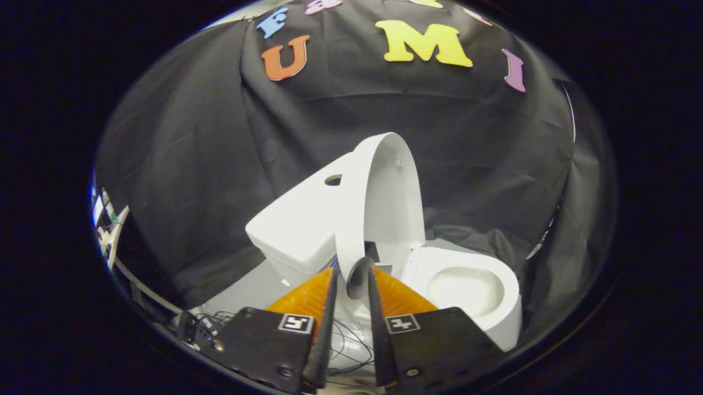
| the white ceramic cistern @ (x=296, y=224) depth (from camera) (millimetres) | 232 |
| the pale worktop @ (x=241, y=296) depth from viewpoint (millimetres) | 839 |
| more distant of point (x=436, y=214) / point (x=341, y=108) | point (x=436, y=214) |
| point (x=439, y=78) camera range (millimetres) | 499 |
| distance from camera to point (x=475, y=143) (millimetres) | 653 |
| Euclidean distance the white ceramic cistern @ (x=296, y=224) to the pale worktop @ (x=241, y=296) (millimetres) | 1187 |
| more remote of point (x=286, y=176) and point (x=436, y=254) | point (x=286, y=176) |
